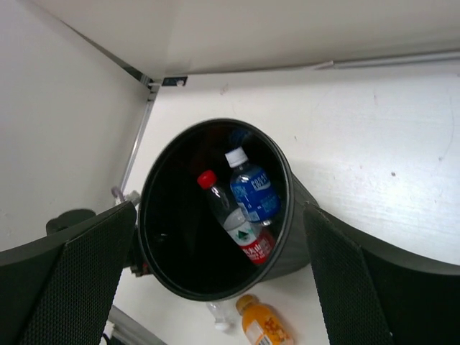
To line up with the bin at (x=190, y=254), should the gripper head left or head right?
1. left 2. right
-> 1.
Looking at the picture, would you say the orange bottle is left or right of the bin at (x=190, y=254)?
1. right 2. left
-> 1.
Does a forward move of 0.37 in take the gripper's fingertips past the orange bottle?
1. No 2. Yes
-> 1.
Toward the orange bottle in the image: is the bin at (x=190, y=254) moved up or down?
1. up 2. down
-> 2.
